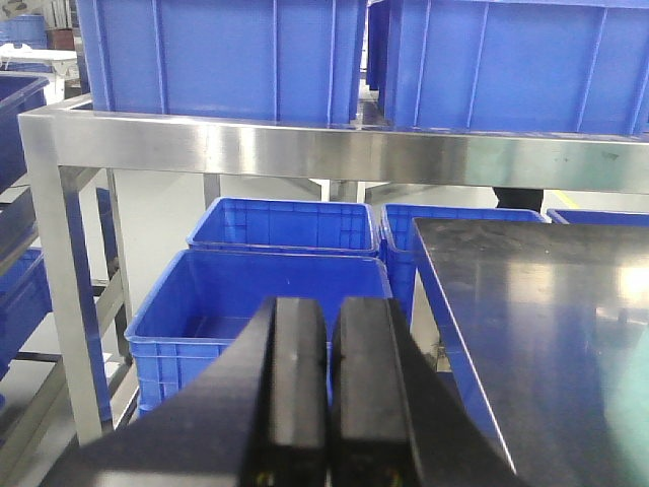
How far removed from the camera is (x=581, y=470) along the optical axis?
277mm

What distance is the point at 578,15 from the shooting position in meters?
0.58

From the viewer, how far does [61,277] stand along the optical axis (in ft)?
2.09

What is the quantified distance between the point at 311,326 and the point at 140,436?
48mm

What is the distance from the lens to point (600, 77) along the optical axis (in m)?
0.61

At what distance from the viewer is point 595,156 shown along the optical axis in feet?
1.88

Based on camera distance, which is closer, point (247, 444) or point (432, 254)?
point (247, 444)

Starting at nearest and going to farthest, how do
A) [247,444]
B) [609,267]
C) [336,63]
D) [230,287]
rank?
[247,444]
[609,267]
[336,63]
[230,287]

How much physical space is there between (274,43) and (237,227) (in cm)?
72.4

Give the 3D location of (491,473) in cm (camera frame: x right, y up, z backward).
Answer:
(2.3, -3.3, -6.6)

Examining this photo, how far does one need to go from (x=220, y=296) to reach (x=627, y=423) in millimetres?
807

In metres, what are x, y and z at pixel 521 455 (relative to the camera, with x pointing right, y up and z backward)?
(0.118, -0.132, -0.285)

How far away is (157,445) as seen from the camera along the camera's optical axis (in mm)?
63

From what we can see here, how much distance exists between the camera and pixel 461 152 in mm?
573

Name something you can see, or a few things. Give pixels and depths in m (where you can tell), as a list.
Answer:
- blue crate (255, 294)
- steel rack carrying dark-blue crates (224, 56): 0.578 m

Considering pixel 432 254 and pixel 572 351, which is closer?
pixel 572 351

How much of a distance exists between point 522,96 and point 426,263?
0.25m

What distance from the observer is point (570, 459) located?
28.3 cm
